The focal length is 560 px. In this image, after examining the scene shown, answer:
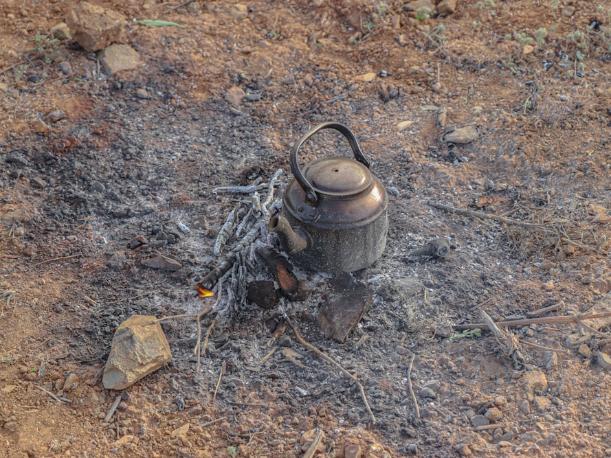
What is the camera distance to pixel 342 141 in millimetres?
4761

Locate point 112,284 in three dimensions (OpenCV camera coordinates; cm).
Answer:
(-125, 36, 362)

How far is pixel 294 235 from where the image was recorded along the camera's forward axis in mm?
3246

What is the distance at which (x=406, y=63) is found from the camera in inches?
212

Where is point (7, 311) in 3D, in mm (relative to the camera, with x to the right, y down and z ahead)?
(-1786, 495, 3369)

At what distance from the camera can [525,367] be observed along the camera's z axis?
3.09 m

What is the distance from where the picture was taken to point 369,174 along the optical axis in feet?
11.1

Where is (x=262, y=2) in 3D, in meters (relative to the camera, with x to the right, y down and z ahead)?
(-0.46, -2.43, 5.96)

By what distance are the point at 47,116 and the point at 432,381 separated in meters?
3.87

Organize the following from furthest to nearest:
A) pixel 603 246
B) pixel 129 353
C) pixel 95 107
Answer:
1. pixel 95 107
2. pixel 603 246
3. pixel 129 353

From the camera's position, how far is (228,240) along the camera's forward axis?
12.8 ft

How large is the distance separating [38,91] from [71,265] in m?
2.14

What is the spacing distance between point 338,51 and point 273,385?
143 inches

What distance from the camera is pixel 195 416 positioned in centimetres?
292

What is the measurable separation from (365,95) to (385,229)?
1.99 meters

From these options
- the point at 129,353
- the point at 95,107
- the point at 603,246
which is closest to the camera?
the point at 129,353

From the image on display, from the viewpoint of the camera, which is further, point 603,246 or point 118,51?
point 118,51

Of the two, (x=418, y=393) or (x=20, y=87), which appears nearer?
(x=418, y=393)

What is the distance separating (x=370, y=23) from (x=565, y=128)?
2.24 m

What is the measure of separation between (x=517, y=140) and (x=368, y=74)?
61.6 inches

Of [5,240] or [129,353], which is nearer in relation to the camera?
[129,353]

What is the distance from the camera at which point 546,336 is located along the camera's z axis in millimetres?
3246

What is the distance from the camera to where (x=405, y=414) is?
295 centimetres
